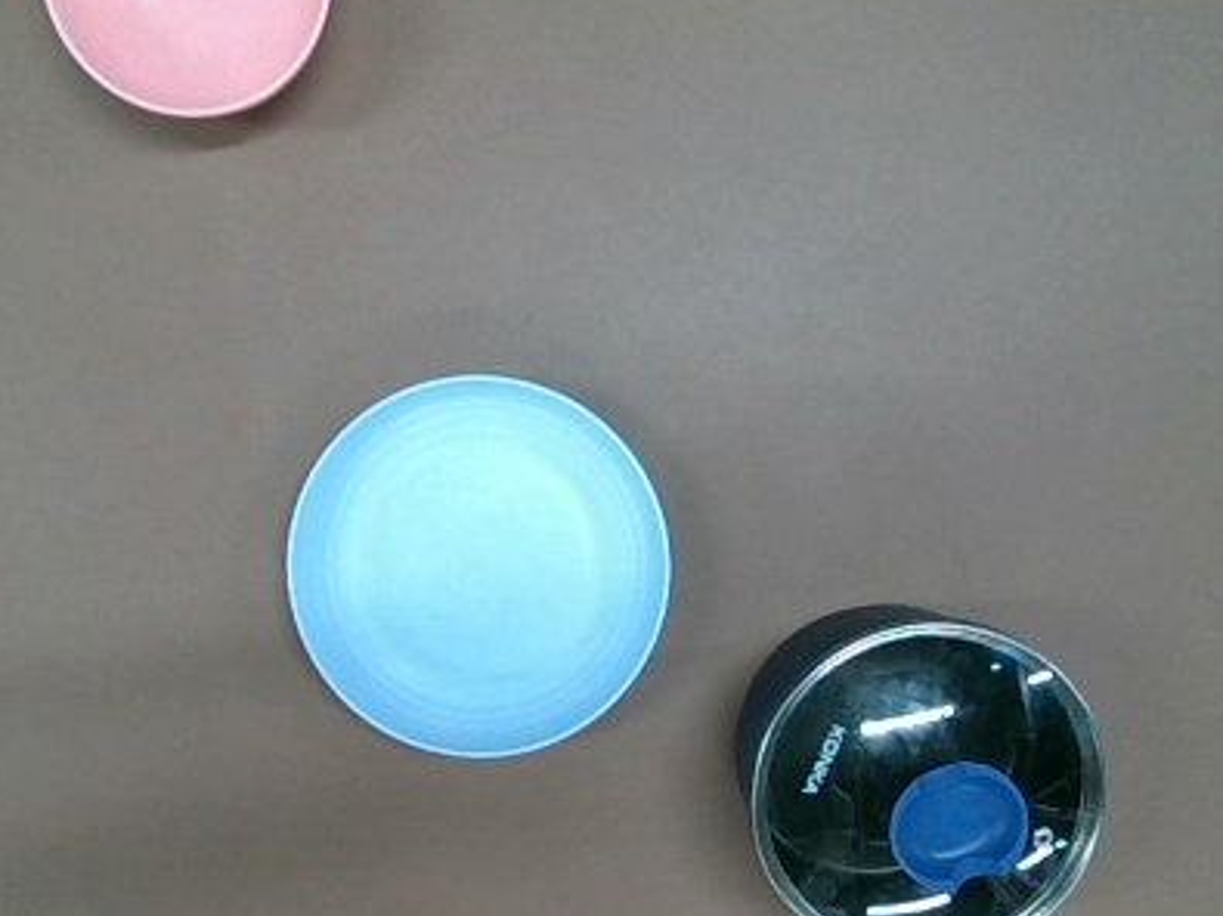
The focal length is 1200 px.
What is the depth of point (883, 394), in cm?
63.3
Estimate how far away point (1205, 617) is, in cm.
64.8
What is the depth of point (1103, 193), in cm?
61.7
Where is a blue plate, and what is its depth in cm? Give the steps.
Location: (475, 564)
Opposite edges: (286, 566), (670, 566)
Size in the image = 670 − 286 = 384 px
True size ≈ 20.1 cm
Distance from the camera = focal length × true size ÷ size in the image = 1200 × 20.1 ÷ 384 = 62.8 cm
